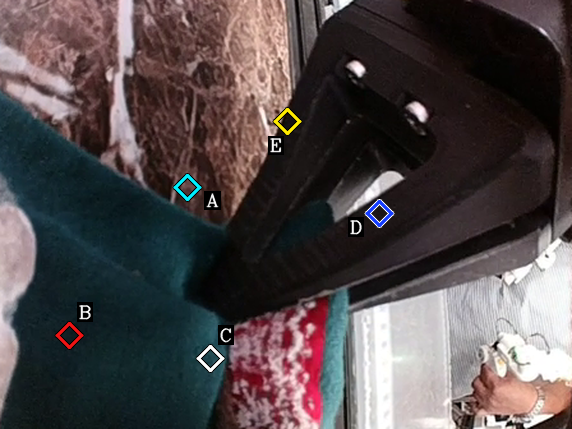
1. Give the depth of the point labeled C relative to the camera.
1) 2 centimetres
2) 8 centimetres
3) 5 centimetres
2)
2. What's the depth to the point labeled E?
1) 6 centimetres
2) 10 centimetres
2)
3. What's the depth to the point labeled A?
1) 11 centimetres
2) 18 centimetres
1)
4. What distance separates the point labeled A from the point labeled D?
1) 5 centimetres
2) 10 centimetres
1)
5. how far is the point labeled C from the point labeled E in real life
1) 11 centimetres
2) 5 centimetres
2)
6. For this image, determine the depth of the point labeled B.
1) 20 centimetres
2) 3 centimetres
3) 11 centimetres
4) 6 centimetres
4)
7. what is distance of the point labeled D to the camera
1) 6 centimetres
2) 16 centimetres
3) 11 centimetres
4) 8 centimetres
4)
